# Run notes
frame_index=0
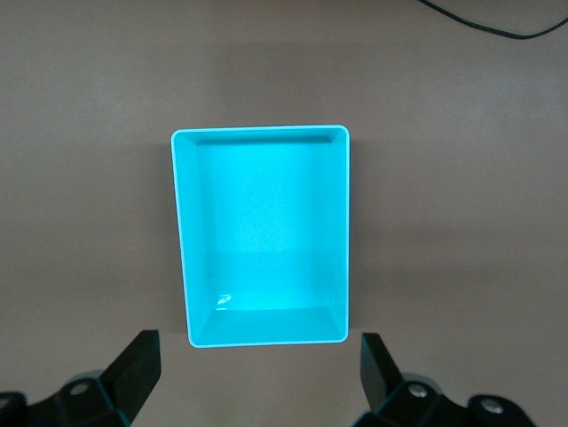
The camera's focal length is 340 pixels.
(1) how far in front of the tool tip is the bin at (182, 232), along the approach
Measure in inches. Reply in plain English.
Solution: Approximately 12.9 inches.
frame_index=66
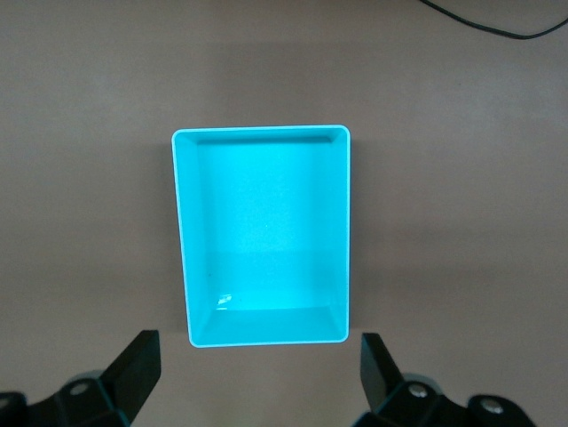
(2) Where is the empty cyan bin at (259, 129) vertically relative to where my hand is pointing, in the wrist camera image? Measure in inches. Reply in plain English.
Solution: Move 5.4 inches up.
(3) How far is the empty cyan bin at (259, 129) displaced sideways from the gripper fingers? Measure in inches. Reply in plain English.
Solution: 0.9 inches to the left, more or less.
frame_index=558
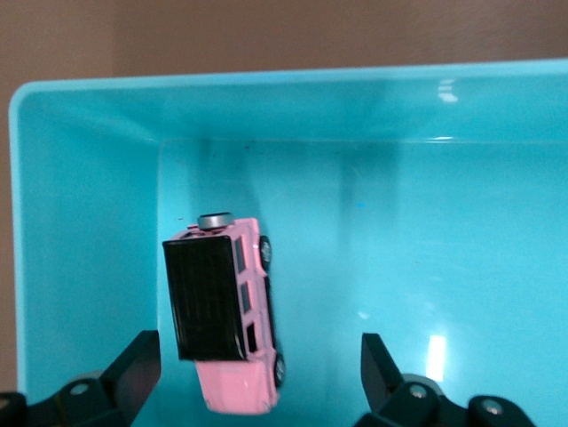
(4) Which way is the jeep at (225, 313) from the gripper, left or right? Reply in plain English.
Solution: Looks like left.
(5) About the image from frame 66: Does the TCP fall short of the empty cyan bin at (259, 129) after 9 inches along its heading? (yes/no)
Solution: yes
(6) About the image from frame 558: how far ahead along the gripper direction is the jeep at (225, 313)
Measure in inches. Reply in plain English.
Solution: 1.1 inches or so.
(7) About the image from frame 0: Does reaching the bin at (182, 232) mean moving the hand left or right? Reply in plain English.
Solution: That's left.
